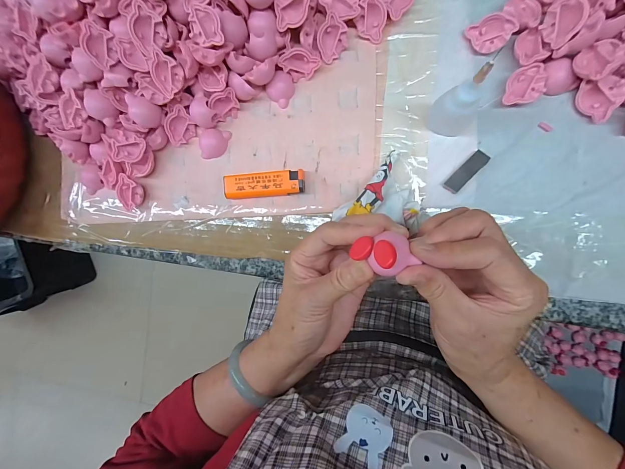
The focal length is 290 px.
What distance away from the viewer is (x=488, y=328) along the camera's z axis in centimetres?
18.0

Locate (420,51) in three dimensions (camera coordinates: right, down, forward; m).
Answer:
(0.101, -0.170, 0.266)

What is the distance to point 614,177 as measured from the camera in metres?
0.24

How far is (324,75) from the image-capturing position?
0.28m

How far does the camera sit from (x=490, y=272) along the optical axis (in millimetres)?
168

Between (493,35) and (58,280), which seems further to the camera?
(58,280)

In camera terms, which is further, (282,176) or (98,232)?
(98,232)

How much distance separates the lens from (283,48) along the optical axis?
0.27 meters

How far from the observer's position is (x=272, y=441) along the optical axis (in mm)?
199

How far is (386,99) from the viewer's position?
10.66 inches

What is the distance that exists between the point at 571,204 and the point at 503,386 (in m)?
0.16

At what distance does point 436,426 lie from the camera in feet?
0.67

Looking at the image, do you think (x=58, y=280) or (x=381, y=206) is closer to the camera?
(x=381, y=206)

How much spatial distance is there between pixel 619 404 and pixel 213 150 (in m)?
1.35

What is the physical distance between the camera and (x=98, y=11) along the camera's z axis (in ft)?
0.81

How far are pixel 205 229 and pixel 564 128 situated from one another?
345 millimetres

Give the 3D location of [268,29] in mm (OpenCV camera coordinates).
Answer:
(-39, -181, 253)

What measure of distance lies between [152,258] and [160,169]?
3.94 inches

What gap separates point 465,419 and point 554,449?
0.225 ft

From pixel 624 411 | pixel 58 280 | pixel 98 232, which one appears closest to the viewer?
pixel 98 232

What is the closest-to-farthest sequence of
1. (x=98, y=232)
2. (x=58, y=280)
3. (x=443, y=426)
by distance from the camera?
(x=443, y=426), (x=98, y=232), (x=58, y=280)

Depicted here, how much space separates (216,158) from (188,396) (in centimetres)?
23.7

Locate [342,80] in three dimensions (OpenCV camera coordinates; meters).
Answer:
(0.029, -0.150, 0.279)
